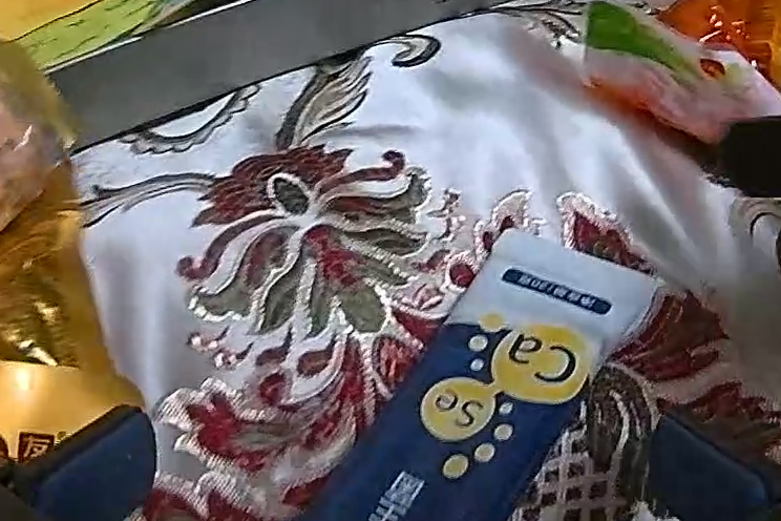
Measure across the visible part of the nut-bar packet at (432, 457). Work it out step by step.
Real size: about 3.6 cm
Opposite edges: (378, 417), (509, 514)
Size in pixels = sqrt((509 - 378)^2 + (514 - 417)^2) = 163 px
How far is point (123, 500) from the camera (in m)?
0.12
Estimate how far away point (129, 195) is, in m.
0.22
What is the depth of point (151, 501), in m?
0.16
